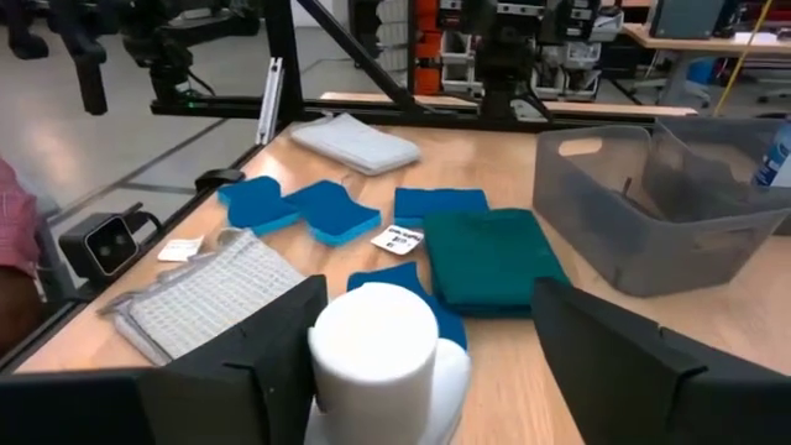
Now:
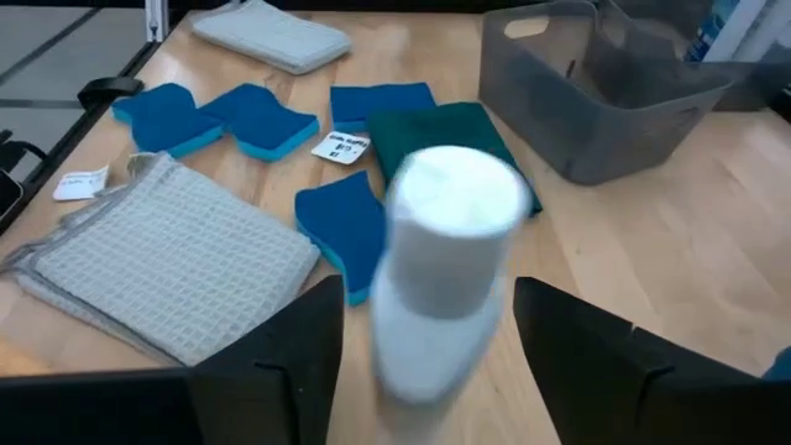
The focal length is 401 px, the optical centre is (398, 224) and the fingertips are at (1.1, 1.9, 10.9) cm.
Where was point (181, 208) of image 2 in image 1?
[251, 276]
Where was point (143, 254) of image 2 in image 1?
[213, 311]
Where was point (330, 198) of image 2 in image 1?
[379, 281]
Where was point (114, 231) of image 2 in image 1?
[195, 289]
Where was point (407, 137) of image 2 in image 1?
[457, 236]
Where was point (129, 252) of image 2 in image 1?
[202, 308]
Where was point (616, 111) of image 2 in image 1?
[662, 225]
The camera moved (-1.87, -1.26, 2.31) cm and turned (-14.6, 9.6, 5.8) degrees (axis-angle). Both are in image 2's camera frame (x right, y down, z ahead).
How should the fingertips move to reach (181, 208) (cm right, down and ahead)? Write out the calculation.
In image 1: (251, 276)
Lens distortion: small
Corrected for the turn = (251, 276) rotated by (14.6, -9.6, -5.8) degrees = (171, 193)
Disparity in y = 193 - 208 = -15 px
Pixels from centre = 193 - 224 = -31 px
Depth = (focal length × move down - pixels from centre × move ahead) / disparity = (401 × (-1.26) - (-31) × 2.31) / (-15) = (-505.26 - (-71.61)) / (-15) = -433.65 / (-15) = 28.9 cm
Right of the camera ≈ -15.8 cm
Down from the camera ≈ -1.2 cm
Offset = (right, down, depth) - fingertips = (-15.8, -1.2, 28.9) - (1.1, 1.9, 10.9) = (-16.9, -3.1, 18.0) cm
If I closed now, would that point be between the fingertips? no
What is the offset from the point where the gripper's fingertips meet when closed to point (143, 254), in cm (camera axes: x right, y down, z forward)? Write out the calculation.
In image 1: (213, 311)
Lens distortion: small
Corrected for the turn = (213, 311) rotated by (14.6, -9.6, -5.8) degrees = (136, 234)
Disparity in y = 234 - 254 = -20 px
Pixels from centre = 234 - 224 = 10 px
Depth = (focal length × move down - pixels from centre × move ahead) / disparity = (401 × (-1.26) - 10 × 2.31) / (-20) = (-505.26 - 23.1) / (-20) = -528.36 / (-20) = 26.4 cm
Right of the camera = (x - centre x) × depth / focal length = (143 - 398) × 26.4 / 401 = -16.8 cm
Down from the camera = (y - centre y) × depth / focal length = (254 - 224) × 26.4 / 401 = 2.0 cm
Offset = (right, down, depth) - fingertips = (-16.8, 2.0, 26.4) - (1.1, 1.9, 10.9) = (-17.9, 0.1, 15.5) cm
If I closed now, would that point be between the fingertips? no
